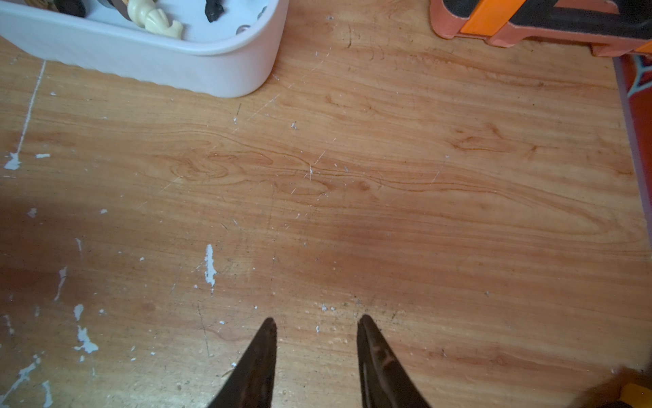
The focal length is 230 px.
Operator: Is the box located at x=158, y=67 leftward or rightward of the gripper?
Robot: left
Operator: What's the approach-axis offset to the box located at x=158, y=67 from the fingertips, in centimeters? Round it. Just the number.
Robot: 13
